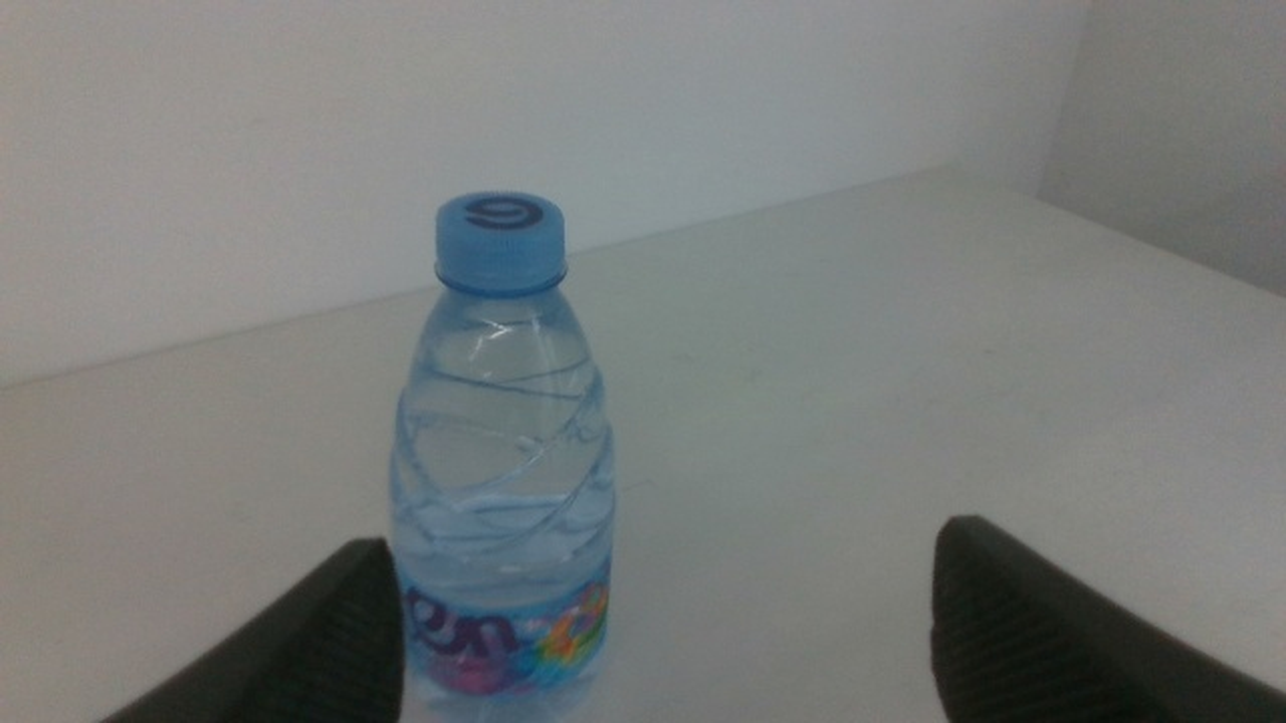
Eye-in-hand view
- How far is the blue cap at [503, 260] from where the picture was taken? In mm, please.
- approx. 212 mm
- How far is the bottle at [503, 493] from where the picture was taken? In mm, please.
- approx. 230 mm
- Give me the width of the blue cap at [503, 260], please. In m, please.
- approx. 0.030 m
